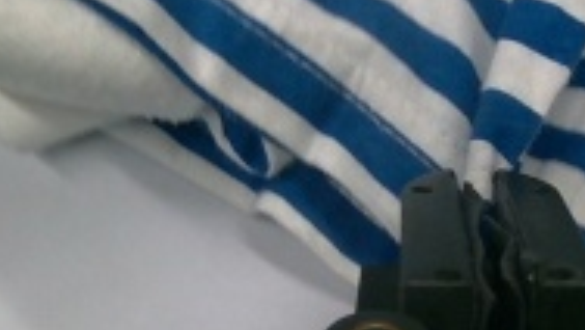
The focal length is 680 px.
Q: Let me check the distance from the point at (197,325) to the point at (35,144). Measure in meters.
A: 0.05 meters
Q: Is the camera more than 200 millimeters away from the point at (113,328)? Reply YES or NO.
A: NO
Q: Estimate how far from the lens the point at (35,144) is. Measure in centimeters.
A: 14 centimeters
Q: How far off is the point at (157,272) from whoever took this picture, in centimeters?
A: 13 centimeters
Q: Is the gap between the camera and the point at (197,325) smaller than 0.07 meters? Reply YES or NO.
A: NO
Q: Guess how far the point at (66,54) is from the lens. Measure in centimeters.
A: 10 centimeters
